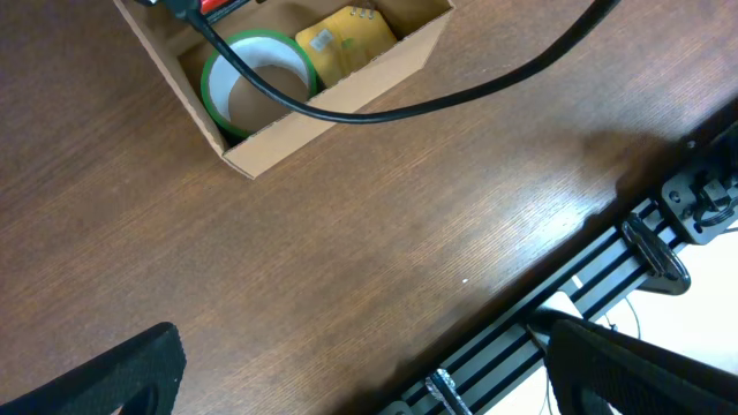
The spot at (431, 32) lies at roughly 27.5 cm from the camera.
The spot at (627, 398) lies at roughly 6.8 cm from the camera.
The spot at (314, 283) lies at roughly 33.9 cm from the camera.
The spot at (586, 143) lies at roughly 37.1 cm from the camera.
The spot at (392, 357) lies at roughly 34.2 cm from the camera.
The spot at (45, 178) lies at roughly 32.2 cm from the camera.
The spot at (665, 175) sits 36.4 cm from the camera.
